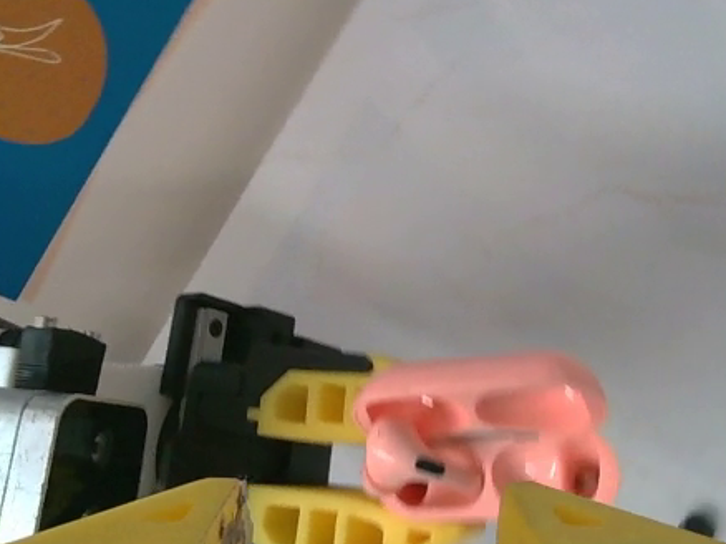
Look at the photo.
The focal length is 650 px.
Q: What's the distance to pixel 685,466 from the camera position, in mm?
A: The depth is 310 millimeters.
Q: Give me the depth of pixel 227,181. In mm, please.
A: Roughly 774 millimeters from the viewpoint.
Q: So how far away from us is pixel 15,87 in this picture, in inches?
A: It's roughly 24.3 inches from the lens.
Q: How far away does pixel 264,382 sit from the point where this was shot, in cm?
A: Roughly 18.4 centimeters.
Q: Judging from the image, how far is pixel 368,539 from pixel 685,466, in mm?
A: About 209 millimeters apart.
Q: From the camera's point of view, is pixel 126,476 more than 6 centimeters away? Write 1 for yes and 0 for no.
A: 1
